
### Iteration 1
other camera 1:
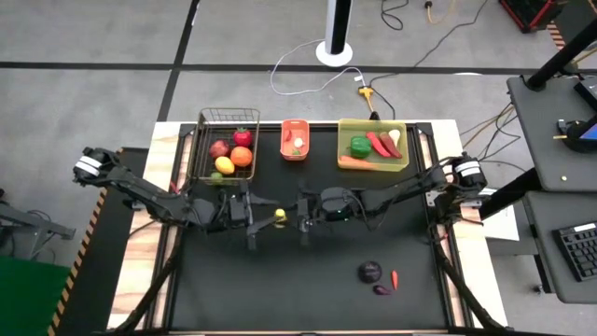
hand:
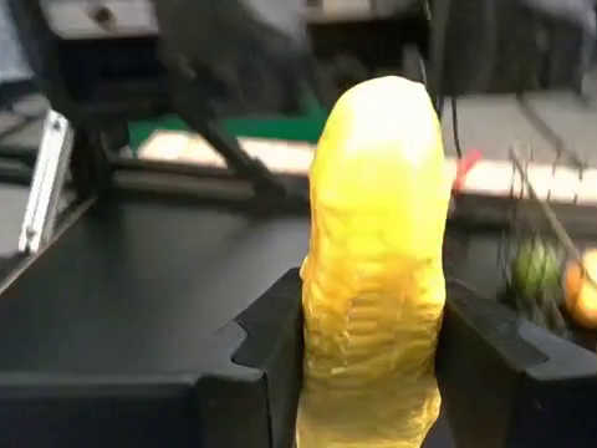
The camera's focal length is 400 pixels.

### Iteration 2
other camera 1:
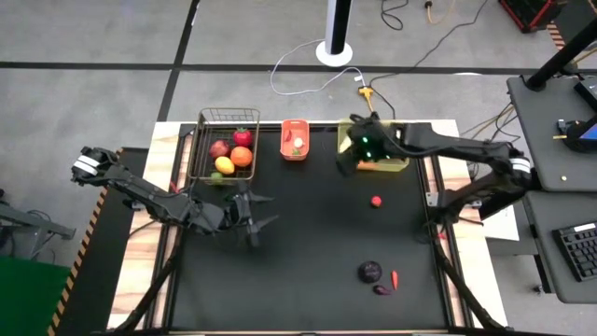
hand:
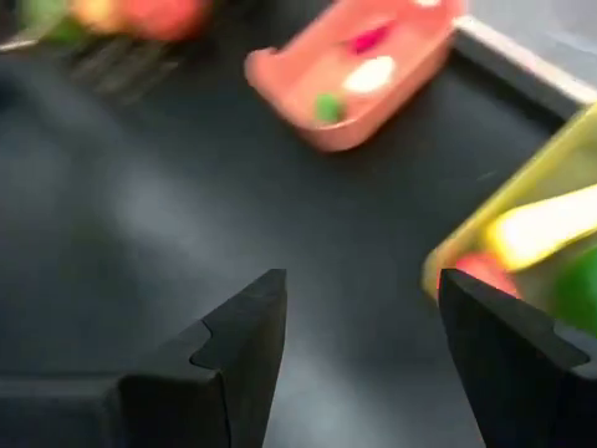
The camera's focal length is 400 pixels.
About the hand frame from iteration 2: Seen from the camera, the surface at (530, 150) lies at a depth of 12.1 inches.
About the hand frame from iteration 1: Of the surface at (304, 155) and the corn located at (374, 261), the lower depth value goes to the corn located at (374, 261).
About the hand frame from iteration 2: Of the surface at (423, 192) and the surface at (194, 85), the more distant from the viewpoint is the surface at (194, 85).
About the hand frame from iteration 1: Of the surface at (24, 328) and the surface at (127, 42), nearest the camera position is the surface at (127, 42).
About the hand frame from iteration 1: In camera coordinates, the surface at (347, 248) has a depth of 2.8 inches.
